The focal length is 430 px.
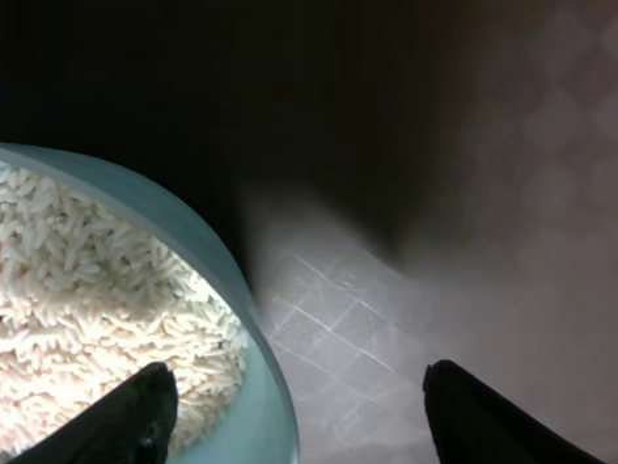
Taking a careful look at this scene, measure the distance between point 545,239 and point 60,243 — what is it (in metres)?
0.128

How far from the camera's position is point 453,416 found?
81 millimetres

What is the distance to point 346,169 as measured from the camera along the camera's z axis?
11.0 cm

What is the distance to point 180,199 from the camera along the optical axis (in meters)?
0.108

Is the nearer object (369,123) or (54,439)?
(54,439)

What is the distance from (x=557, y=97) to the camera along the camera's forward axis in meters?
0.107

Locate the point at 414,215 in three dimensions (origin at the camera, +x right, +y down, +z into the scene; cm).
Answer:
(2.8, -0.4, 11.5)

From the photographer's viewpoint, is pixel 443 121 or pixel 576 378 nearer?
pixel 443 121

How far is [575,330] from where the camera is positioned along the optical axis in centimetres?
13.3

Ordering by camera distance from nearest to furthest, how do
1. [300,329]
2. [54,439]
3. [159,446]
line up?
[54,439]
[159,446]
[300,329]

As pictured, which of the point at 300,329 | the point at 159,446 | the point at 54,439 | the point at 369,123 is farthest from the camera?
the point at 300,329

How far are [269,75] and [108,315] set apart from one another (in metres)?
0.072

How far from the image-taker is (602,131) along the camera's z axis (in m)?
0.110

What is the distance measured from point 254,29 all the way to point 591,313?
126mm

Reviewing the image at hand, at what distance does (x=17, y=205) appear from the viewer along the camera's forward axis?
97mm

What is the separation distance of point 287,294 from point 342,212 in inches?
1.12

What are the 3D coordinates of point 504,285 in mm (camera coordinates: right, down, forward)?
(57, 15, 125)

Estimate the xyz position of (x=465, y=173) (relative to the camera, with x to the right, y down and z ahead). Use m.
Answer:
(0.041, -0.015, 0.112)

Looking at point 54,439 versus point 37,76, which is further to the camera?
point 37,76

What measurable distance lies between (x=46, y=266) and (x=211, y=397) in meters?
0.056

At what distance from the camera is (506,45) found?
0.333 feet

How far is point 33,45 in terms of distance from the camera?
0.095 m
